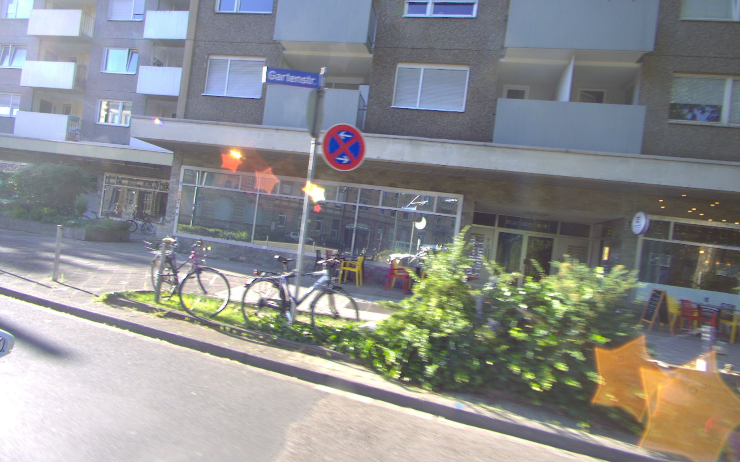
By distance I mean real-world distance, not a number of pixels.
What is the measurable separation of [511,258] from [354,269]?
11629 mm

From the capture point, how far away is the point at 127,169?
20.2 meters

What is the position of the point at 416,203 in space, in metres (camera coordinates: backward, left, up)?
(-11.69, -1.38, 1.12)

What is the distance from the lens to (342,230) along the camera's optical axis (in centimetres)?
1227

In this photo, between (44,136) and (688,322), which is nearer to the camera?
(688,322)

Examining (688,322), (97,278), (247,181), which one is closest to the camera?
(97,278)

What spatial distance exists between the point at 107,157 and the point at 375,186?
49.4 feet

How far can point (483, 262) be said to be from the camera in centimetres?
1393

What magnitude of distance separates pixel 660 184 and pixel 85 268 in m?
13.4

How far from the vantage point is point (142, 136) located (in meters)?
12.0

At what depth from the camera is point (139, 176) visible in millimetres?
19438

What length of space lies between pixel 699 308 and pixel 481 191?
241 inches

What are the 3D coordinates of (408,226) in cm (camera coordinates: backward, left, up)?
(-1172, -114, 43)

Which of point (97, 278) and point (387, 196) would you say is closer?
point (97, 278)

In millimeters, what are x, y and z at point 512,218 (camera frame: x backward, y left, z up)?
(-13774, -5106, 807)

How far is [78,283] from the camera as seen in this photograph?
6808 mm

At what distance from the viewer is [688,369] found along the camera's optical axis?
542cm

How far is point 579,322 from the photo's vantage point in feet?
11.9

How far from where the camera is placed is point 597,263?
13.1 m

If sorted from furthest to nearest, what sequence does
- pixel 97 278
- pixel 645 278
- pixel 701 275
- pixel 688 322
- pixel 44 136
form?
pixel 44 136 → pixel 701 275 → pixel 645 278 → pixel 688 322 → pixel 97 278

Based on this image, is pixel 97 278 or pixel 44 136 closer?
pixel 97 278

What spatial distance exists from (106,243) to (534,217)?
15418 millimetres

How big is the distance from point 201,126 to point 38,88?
16.5 meters
